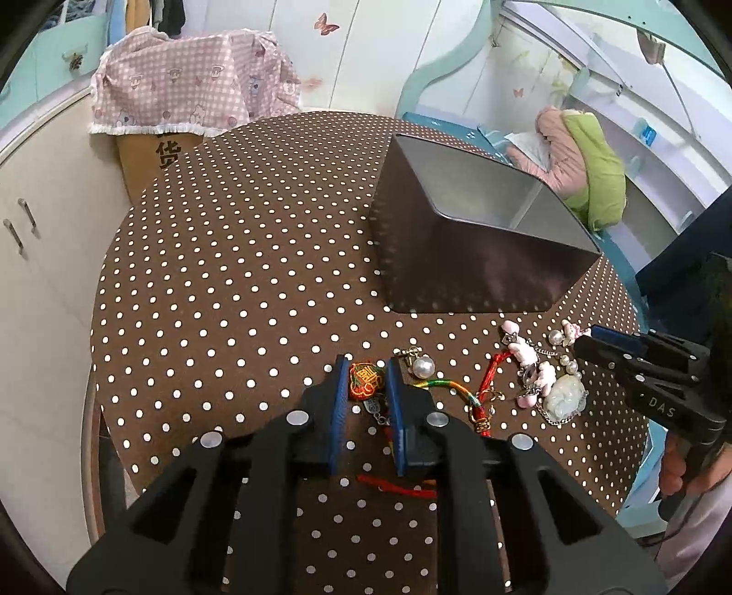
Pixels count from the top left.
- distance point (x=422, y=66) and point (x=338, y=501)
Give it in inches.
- About 67.1 inches apart.
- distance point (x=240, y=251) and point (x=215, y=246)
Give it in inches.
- About 0.7 inches apart.
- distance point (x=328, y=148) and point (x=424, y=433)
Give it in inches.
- About 11.3 inches apart.
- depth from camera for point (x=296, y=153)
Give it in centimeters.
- It's 25.1 centimeters away.
